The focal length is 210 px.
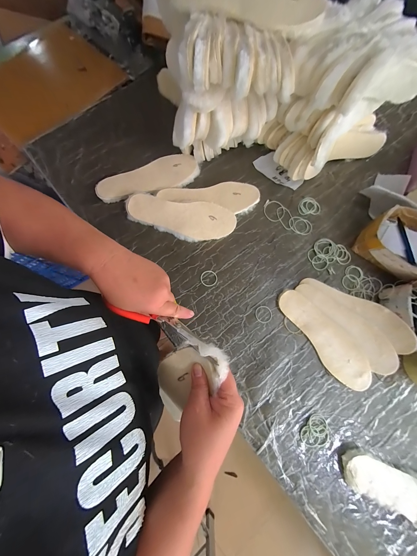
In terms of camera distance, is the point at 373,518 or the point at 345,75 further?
the point at 373,518

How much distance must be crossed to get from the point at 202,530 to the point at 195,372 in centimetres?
120.8

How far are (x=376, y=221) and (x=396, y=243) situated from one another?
6.9 cm

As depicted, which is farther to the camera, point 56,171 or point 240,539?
point 240,539

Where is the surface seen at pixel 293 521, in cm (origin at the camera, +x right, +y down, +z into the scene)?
(41.2, 117.9, 102.4)

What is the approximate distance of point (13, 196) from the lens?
0.263 metres

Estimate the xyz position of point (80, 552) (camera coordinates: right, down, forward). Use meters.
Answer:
(-0.097, 0.209, 0.161)

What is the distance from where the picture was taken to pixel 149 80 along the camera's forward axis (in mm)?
652

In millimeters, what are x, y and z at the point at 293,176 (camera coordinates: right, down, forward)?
(233, -277, 576)

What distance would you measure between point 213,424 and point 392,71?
68.3 centimetres

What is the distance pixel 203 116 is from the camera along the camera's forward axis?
44.9 centimetres

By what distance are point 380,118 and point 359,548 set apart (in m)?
1.080

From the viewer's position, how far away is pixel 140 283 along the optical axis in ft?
0.878

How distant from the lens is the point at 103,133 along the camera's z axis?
619mm

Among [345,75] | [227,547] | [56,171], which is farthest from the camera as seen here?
[227,547]

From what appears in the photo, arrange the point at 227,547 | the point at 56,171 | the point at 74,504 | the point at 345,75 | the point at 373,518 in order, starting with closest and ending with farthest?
the point at 74,504
the point at 345,75
the point at 373,518
the point at 56,171
the point at 227,547

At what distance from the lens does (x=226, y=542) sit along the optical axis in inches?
39.97

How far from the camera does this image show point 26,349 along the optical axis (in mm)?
181

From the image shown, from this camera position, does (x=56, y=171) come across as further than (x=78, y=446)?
Yes

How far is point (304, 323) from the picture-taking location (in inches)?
20.24

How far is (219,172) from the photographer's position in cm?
61.5

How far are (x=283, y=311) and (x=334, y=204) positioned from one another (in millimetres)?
347

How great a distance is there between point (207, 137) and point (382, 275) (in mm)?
563
